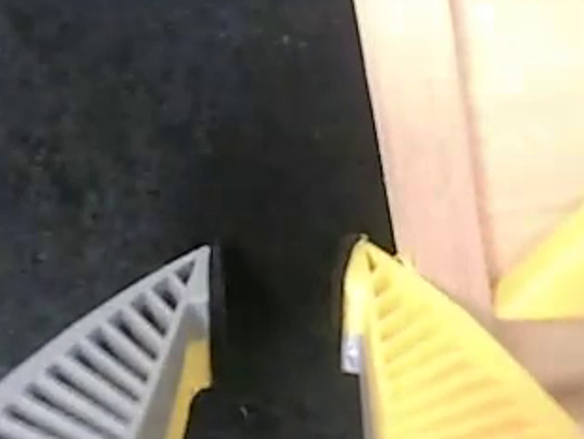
| camera depth of the spot at pixel [178, 85] | 0.110 m. |
| the spot at pixel [268, 372] rearward offset from the spot at pixel [74, 417] | 0.030 m. |
| viewer distance to the spot at pixel [471, 89] | 0.113 m. |
